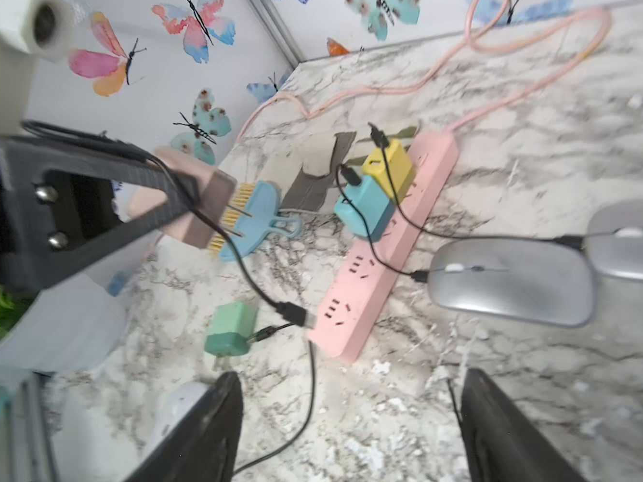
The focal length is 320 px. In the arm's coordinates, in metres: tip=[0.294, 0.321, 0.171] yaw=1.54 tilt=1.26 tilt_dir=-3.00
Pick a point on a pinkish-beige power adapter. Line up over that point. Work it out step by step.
Pinkish-beige power adapter: pixel (198, 203)
Spot straight below the gripper: (467, 468)
Error right in the image ≈ -0.071 m
Error up in the image ≈ 0.083 m
Image right, in the arm's axes = (cos(yaw), sin(yaw)) = (cos(1.54), sin(1.54)) = (0.031, 1.000)
Image up, in the arm's axes = (-sin(yaw), cos(yaw)) = (-1.000, 0.031)
Move = error right · image right + error up · image up = -0.071 · (0.031, 1.000) + 0.083 · (-1.000, 0.031) = (-0.085, -0.068) m
Goal = tip + move = (0.294, 0.321) + (-0.085, -0.068) = (0.209, 0.253) m
Length of the move = √((-0.085)² + (-0.068)²) = 0.109 m
Lined up before the move (within 0.02 m)? 0.109 ≥ 0.02, so no
